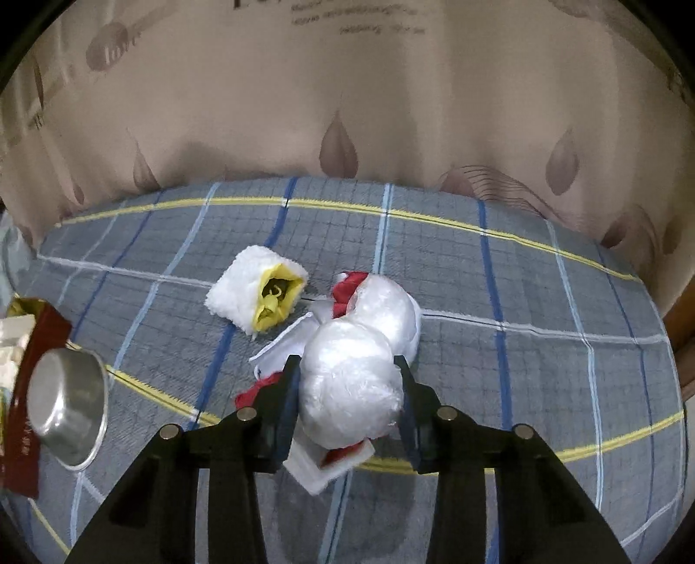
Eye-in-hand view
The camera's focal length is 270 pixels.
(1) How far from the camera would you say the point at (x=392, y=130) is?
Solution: 0.223 m.
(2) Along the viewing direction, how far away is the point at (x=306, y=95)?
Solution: 0.207 m.
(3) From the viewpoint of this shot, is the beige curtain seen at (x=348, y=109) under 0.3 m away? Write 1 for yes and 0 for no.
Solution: 1
